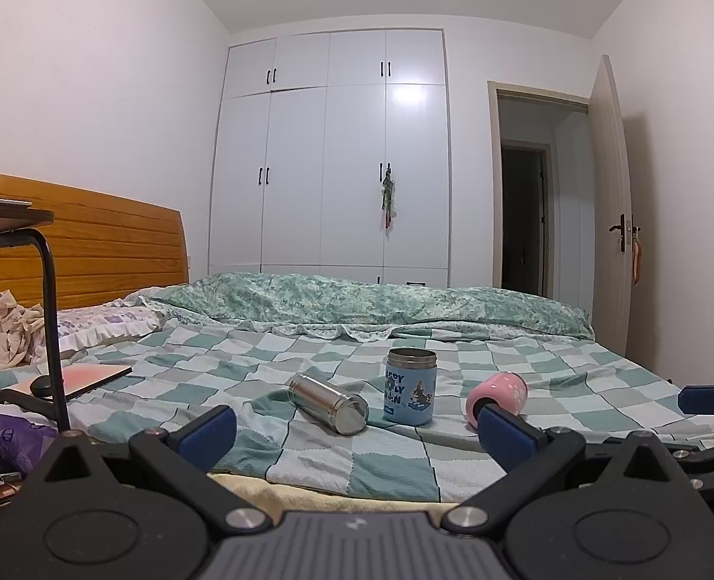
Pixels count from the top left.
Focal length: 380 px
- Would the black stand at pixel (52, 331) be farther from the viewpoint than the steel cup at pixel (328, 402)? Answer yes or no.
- no
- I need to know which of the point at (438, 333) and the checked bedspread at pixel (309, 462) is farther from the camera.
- The point at (438, 333) lies farther out.
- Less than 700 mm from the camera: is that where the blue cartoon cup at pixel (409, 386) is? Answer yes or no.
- yes
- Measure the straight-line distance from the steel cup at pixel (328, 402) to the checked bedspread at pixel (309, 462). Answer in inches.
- 5.0 in or so.
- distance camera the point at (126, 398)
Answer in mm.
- Its depth is about 557 mm.
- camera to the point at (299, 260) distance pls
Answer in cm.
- Roughly 250.4 cm.
